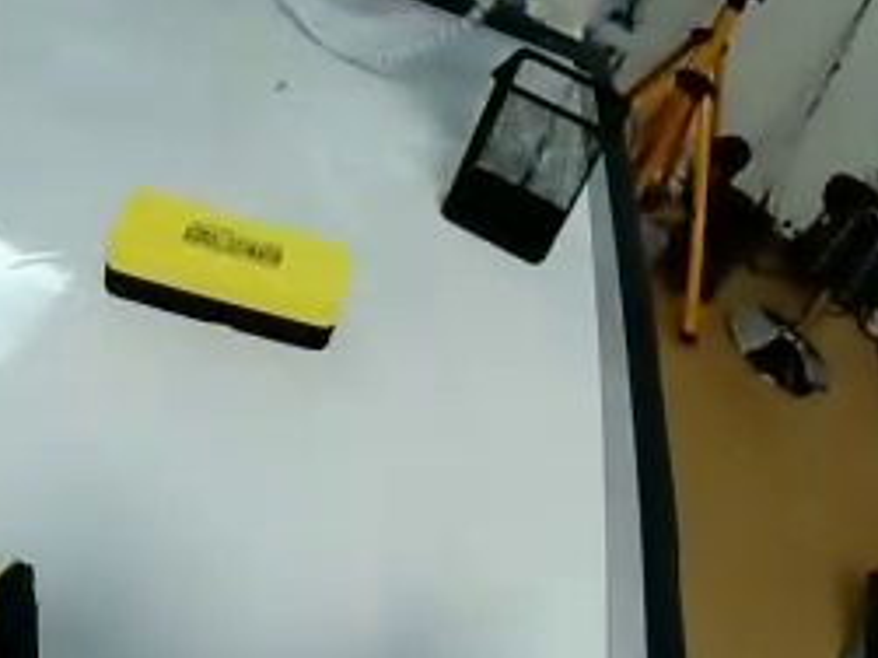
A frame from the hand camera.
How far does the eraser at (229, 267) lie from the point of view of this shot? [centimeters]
Around 31.2 centimeters.
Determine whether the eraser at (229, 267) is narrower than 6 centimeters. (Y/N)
Y
